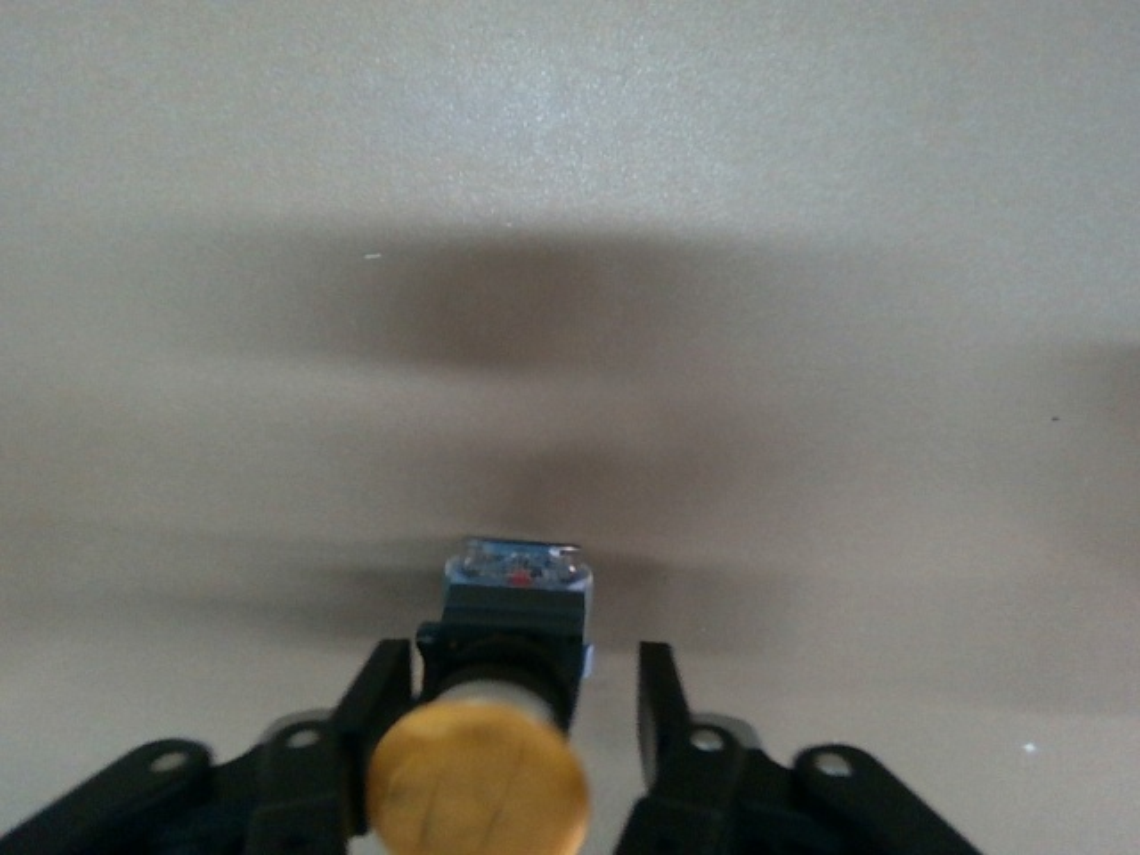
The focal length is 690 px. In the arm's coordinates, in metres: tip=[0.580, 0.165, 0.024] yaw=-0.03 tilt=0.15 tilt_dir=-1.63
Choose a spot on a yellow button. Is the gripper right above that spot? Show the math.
Yellow button: at (478, 781)
Where the gripper would land: (535, 616)
Error right in the image ≈ -0.005 m
Error up in the image ≈ 0.019 m, after correcting for the viewing angle (in raw pixels, the point is below the landing spot)
Image right, in the arm's axes = (cos(yaw), sin(yaw)) = (cos(-0.03), sin(-0.03)) = (1.000, -0.030)
Image up, in the arm's axes = (-sin(yaw), cos(yaw)) = (0.030, 1.000)
Move = error right * image right + error up * image up = -0.005 * (1.000, -0.030) + 0.019 * (0.030, 1.000) = (-0.004, 0.019) m
Goal = tip + move = (0.580, 0.165) + (-0.004, 0.019) = (0.576, 0.184) m
Length of the move = sqrt((-0.004)^2 + 0.019^2) = 0.019 m
Lined up (within 0.02 m)? 0.019 < 0.02, so yes
